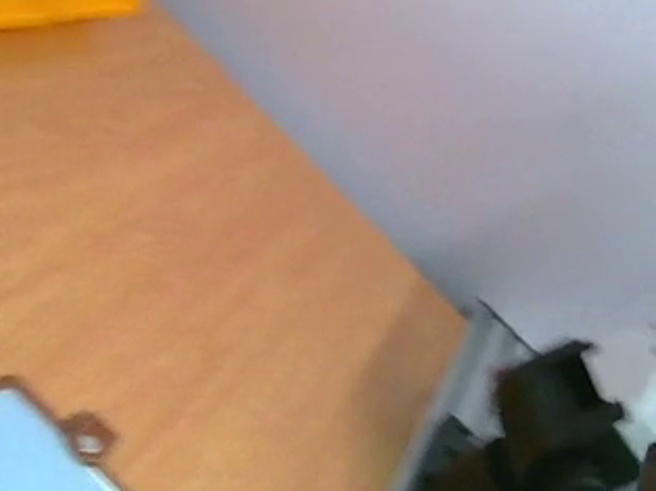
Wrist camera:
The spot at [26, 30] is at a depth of 610 mm.
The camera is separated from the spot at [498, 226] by 802 mm.
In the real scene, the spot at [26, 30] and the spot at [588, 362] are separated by 466 mm, point to point.
